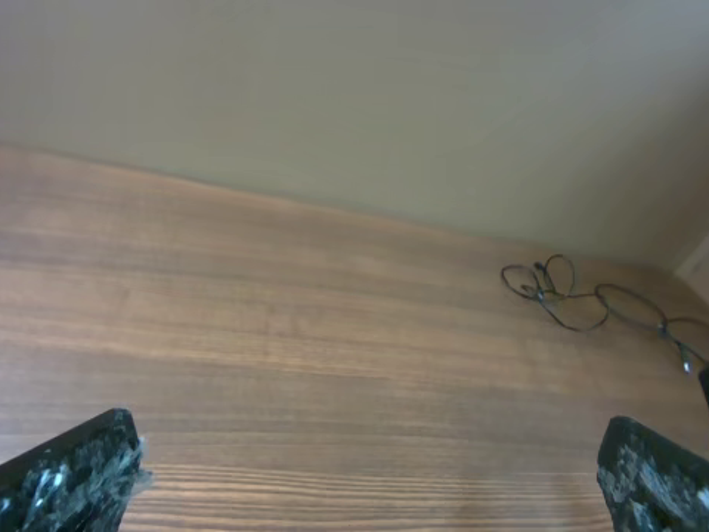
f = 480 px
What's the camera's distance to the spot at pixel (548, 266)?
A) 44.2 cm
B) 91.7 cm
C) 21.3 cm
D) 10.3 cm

B) 91.7 cm

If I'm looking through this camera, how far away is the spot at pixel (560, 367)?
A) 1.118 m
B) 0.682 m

B) 0.682 m

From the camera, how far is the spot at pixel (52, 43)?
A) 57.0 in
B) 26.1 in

B) 26.1 in

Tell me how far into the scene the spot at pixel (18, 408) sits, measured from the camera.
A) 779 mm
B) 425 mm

B) 425 mm

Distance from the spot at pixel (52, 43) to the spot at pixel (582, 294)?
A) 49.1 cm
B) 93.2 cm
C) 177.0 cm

B) 93.2 cm

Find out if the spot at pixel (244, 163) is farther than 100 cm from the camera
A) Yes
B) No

B) No

